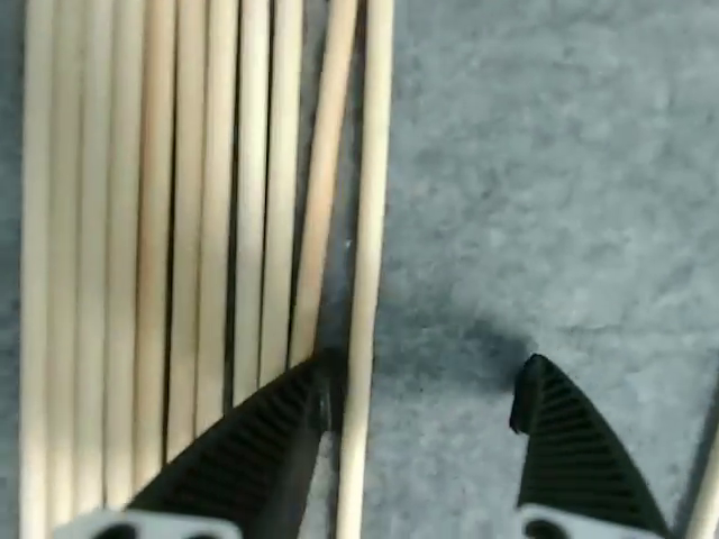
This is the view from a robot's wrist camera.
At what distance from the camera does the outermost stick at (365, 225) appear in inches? 4.5 inches
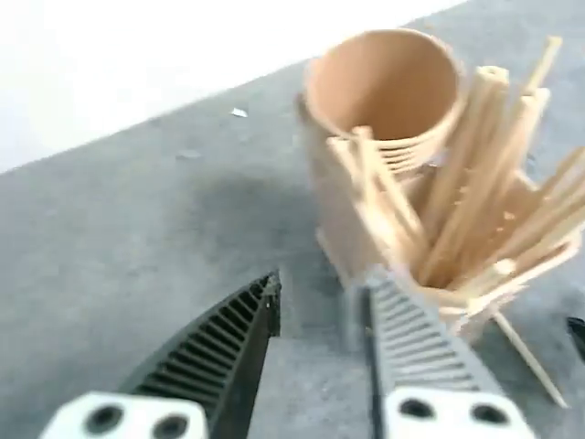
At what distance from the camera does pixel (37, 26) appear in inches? 13.9 inches
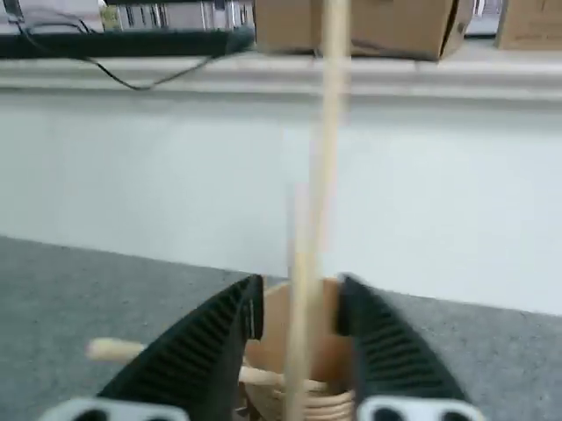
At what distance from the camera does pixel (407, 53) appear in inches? 13.2 inches
